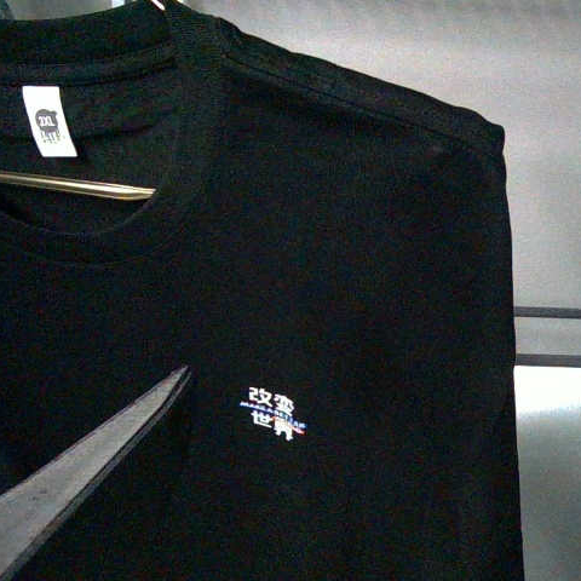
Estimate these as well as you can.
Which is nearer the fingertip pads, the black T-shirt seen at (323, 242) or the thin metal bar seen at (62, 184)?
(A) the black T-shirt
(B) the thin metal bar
A
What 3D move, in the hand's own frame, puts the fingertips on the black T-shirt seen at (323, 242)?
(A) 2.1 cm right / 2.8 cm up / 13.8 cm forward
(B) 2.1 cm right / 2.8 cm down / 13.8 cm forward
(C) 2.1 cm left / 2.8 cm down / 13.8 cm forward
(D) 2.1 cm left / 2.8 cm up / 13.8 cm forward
C
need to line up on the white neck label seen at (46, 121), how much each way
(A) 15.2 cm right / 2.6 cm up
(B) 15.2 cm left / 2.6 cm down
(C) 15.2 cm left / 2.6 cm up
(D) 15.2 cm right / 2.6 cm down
C
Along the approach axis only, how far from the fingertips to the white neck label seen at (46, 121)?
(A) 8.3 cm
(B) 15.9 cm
B
